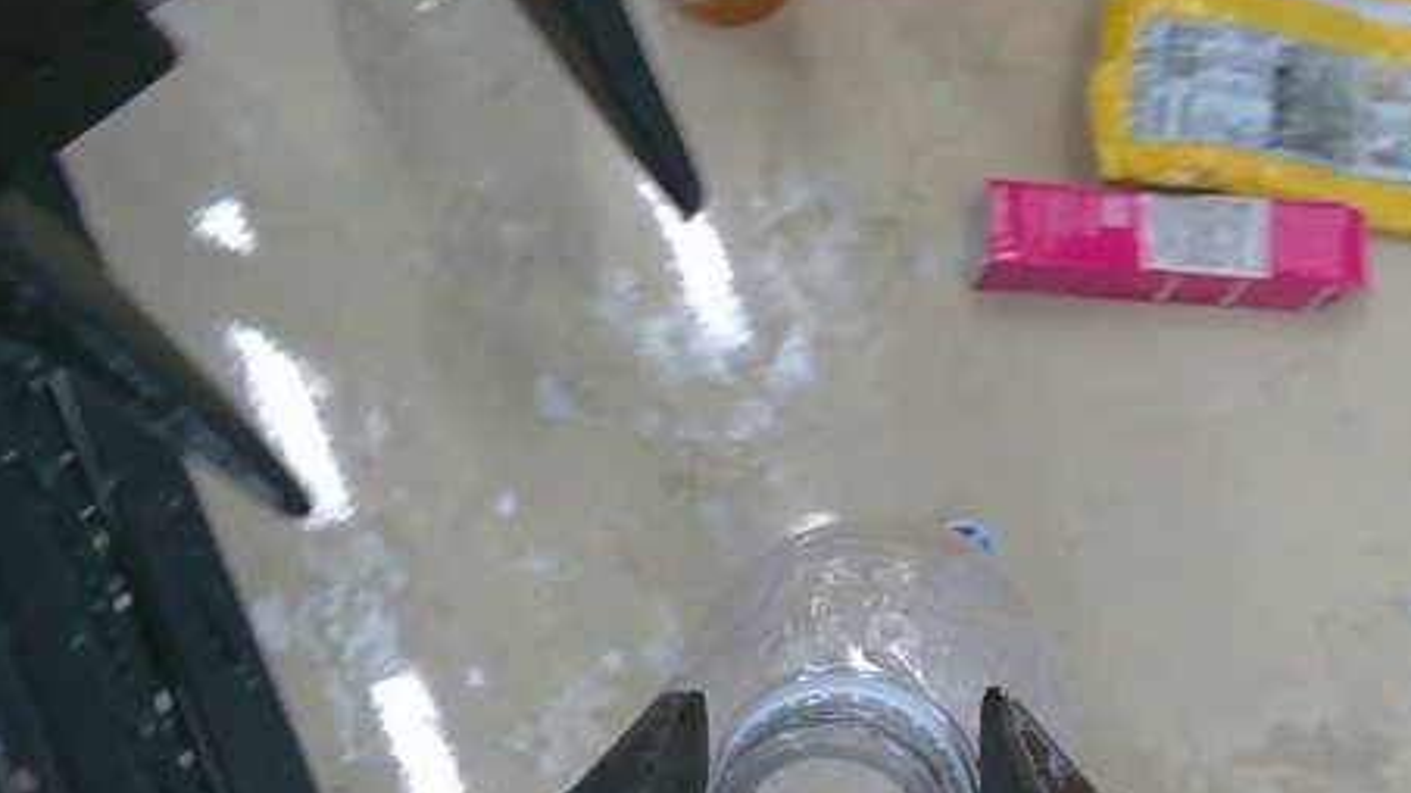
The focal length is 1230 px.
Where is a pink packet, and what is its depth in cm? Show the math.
Pixel: (1053, 241)
Endpoints: (981, 234), (1364, 260)
Apparent size = sqrt((1364 - 981)**2 + (260 - 234)**2) = 384 px
Physical size ~ 16.6 cm
Depth = focal length * physical size / apparent size = 1230 * 16.6 / 384 = 53.2 cm
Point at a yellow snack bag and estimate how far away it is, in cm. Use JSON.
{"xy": [1343, 39], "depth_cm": 52.7}
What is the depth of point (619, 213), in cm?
51.1
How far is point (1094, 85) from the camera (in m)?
0.52
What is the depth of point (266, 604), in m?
0.48
